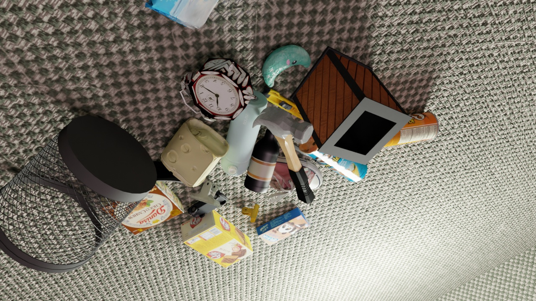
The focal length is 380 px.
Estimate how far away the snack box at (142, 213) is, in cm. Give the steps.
Endpoints: (113, 218), (172, 190)
True size ≈ 15.9 cm
Size in pixels = √((172 - 113)² + (218 - 190)²) = 65 px
Distance = focal length × true size / size in pixels = 380 × 15.9 / 65 = 93.0 cm
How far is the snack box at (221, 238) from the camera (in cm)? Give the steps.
Endpoints: (189, 219), (241, 259)
True size ≈ 19.3 cm
Size in pixels = √((241 - 189)² + (259 - 219)²) = 66 px
Distance = focal length × true size / size in pixels = 380 × 19.3 / 66 = 111.1 cm
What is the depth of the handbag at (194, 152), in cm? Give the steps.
Endpoints: (213, 129), (175, 177)
True size ≈ 13.4 cm
Size in pixels = √((213 - 175)² + (177 - 129)²) = 61 px
Distance = focal length × true size / size in pixels = 380 × 13.4 / 61 = 83.5 cm
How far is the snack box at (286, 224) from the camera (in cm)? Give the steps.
Endpoints: (260, 237), (304, 216)
True size ≈ 15.6 cm
Size in pixels = √((304 - 260)² + (237 - 216)²) = 49 px
Distance = focal length × true size / size in pixels = 380 × 15.6 / 49 = 121.0 cm
